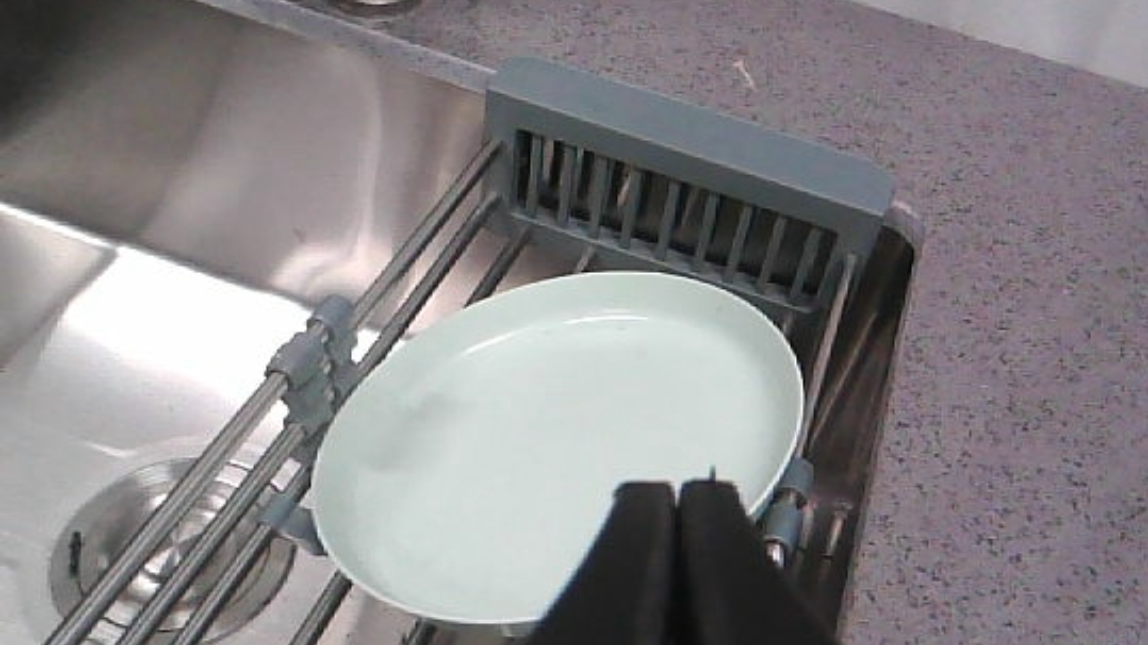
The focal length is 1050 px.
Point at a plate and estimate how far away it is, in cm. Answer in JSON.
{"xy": [476, 460], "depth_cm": 41.2}
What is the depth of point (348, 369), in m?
0.409
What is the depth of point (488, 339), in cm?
45.8
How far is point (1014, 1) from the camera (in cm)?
58.5
